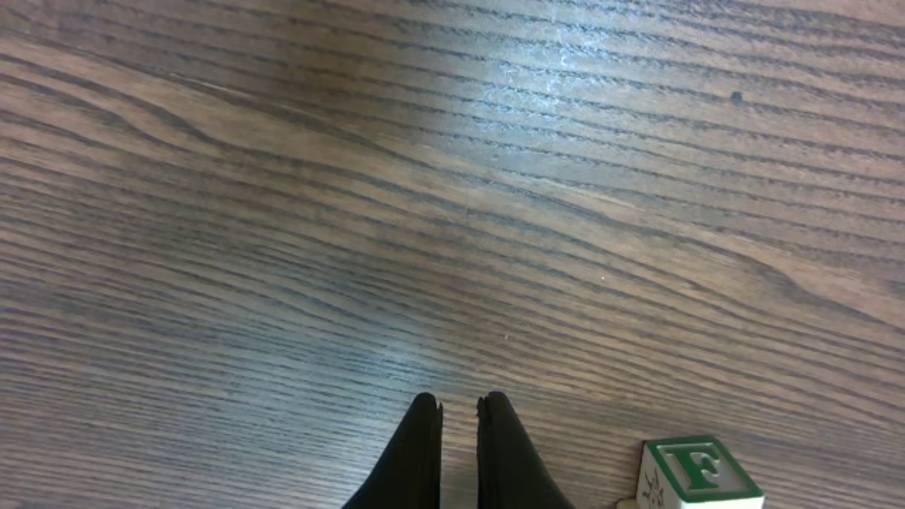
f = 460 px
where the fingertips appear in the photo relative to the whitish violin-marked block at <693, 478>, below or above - above
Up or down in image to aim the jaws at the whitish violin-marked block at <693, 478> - down
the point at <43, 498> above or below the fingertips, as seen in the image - below
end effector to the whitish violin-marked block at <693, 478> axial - 40 mm
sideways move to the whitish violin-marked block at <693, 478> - 86 mm right
